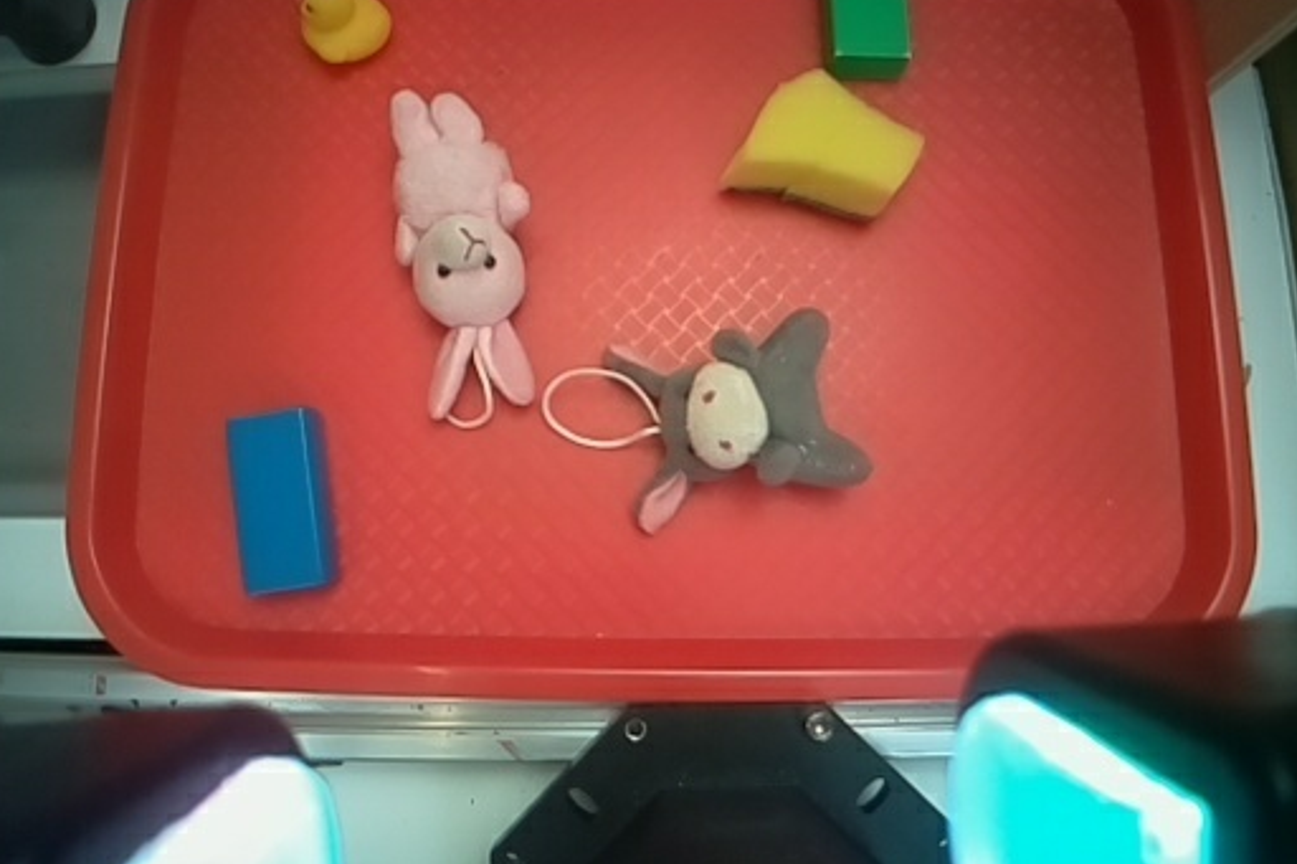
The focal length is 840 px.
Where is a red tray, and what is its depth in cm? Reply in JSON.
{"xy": [1202, 307], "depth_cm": 29.8}
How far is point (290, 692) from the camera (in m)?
0.289
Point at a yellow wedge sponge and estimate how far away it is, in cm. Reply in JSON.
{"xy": [822, 148], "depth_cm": 28.9}
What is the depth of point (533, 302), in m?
0.305
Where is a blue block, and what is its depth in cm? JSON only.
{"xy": [282, 500], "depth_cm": 28.7}
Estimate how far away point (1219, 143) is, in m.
0.319
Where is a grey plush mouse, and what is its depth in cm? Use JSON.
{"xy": [740, 414], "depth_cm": 26.4}
